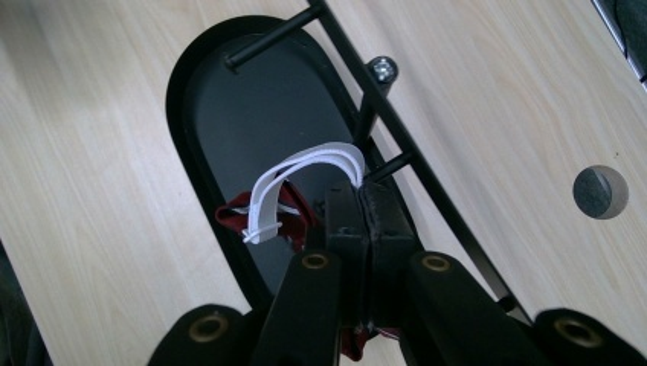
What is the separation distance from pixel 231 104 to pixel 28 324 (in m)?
0.368

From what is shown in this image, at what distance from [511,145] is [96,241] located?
1.298 ft

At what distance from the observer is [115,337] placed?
302mm

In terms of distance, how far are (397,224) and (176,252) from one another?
0.917 ft

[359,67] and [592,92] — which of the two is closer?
[359,67]

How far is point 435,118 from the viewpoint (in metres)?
0.305

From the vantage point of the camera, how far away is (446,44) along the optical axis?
311 millimetres

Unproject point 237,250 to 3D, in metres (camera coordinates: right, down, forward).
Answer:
(-0.078, 0.062, 0.302)

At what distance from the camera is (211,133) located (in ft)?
1.020

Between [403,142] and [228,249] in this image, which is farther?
[228,249]

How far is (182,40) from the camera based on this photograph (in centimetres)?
32.3

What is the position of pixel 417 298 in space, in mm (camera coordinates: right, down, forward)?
(18, 22, 64)

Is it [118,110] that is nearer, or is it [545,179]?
[545,179]

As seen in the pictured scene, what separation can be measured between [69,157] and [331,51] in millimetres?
272

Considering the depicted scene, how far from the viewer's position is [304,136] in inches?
12.04

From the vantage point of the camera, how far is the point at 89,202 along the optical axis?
314 millimetres

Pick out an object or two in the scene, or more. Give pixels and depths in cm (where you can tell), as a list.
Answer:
- round grey cap (600, 192): 29.7 cm
- bow tie (295, 218)
- strap (315, 156)
- peg (392, 166): 10.0 cm

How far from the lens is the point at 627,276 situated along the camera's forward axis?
289 mm
